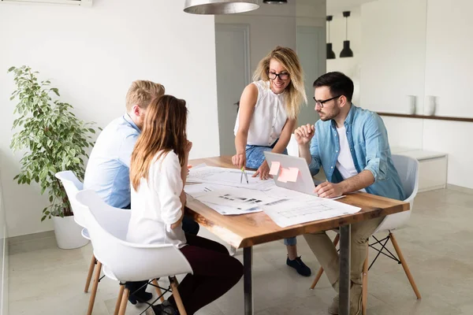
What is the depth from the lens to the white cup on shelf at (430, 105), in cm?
541.8
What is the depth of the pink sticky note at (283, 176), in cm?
213.5
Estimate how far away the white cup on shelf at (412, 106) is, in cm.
561.3
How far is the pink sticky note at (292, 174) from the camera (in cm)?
207.4
